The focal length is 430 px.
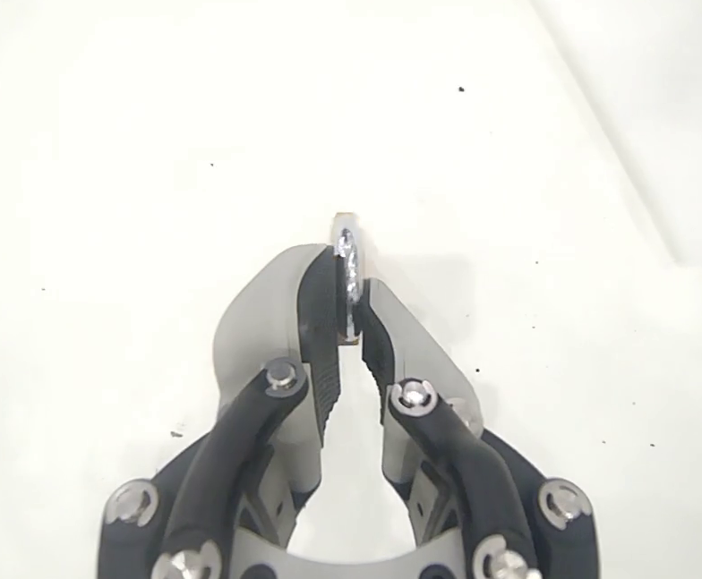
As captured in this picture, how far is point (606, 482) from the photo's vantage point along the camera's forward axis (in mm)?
174

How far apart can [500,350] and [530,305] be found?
0.022 m

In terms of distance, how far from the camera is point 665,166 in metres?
0.167

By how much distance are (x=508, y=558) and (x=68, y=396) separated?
186 millimetres

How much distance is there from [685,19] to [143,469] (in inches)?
11.63

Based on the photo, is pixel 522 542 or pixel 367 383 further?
pixel 367 383

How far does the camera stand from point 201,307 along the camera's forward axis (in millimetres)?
178

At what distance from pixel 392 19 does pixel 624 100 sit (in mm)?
100

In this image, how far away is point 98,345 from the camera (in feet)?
0.591

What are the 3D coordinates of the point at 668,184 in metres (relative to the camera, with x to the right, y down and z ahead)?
(0.129, -0.043, 0.167)

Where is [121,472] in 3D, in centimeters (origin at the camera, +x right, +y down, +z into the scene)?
(-9.9, 7.9, 18.2)

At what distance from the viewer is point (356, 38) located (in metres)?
0.172

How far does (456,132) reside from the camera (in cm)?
17.2

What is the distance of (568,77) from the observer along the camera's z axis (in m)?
0.169

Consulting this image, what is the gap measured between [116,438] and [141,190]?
0.347 ft

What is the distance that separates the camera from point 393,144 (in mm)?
173

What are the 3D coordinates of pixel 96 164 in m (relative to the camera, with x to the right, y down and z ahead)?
(-0.107, -0.053, 0.178)

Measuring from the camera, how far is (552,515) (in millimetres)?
71

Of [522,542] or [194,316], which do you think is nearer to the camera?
[522,542]

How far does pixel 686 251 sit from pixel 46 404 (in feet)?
0.910

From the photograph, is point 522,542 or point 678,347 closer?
point 522,542
